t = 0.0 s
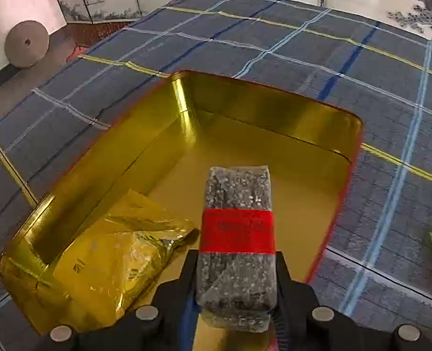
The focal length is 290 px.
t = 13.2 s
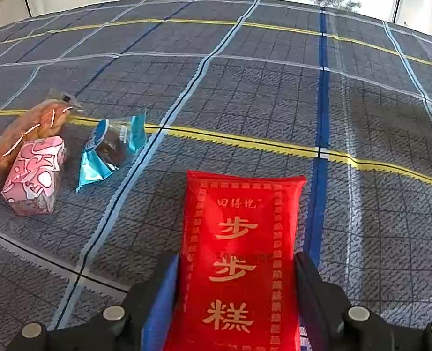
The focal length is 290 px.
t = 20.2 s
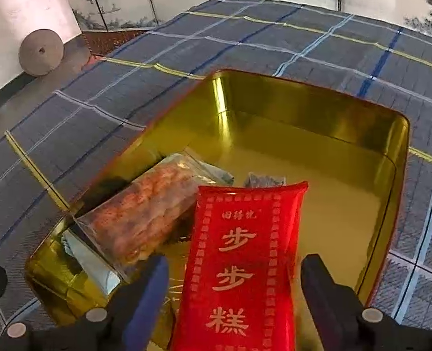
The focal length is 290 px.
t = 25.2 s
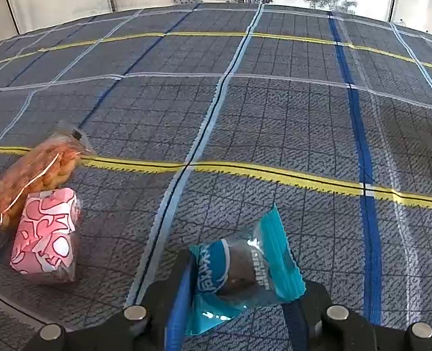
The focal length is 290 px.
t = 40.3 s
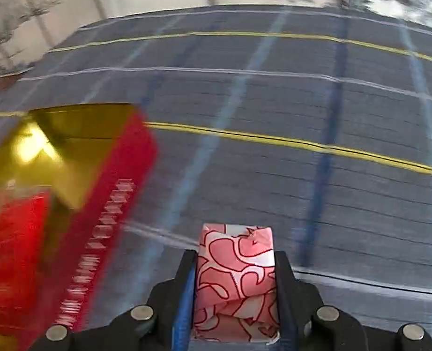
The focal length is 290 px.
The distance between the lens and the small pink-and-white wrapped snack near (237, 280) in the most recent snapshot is ten centimetres.
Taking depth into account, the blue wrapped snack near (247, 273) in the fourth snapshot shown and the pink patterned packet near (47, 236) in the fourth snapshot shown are nine centimetres apart.
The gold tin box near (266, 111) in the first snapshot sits twenty-four centimetres from the camera.
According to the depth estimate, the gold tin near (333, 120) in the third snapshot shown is twenty-two centimetres from the camera.
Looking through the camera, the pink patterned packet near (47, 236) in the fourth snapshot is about twelve centimetres away.
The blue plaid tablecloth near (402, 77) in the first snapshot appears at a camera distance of thirty centimetres.
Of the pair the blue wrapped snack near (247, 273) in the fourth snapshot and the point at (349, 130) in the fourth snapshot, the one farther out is the point at (349, 130) in the fourth snapshot.
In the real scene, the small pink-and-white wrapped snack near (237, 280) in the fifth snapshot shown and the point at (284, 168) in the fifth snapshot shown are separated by fourteen centimetres, point to point.
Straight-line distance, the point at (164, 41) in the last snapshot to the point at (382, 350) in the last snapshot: forty-seven centimetres.
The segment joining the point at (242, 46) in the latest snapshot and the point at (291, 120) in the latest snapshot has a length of seventeen centimetres.
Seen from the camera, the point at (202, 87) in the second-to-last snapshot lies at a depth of twenty-three centimetres.
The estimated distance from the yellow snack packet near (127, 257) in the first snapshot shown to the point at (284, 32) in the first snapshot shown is thirty-nine centimetres.
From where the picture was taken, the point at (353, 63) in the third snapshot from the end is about thirty-three centimetres away.
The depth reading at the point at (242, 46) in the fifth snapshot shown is thirty-seven centimetres.
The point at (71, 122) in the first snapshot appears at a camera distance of thirty-two centimetres.
